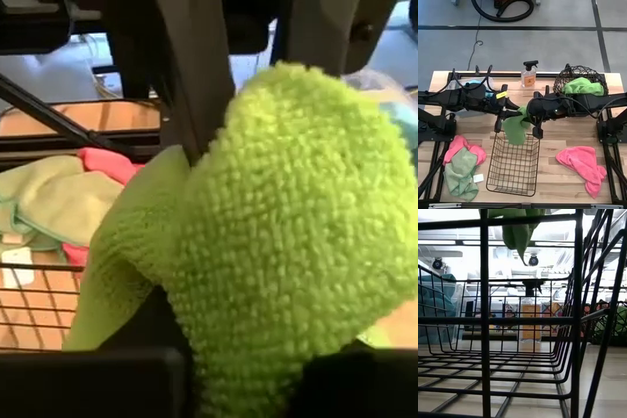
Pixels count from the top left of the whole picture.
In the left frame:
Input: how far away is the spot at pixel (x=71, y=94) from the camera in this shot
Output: 222.1 cm
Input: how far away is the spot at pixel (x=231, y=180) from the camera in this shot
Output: 6.6 cm
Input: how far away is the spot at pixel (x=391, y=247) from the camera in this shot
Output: 6.7 cm
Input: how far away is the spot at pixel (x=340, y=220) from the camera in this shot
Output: 6.5 cm
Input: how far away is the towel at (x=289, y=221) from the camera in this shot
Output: 6.4 cm
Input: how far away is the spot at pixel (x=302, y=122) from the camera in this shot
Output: 6.8 cm
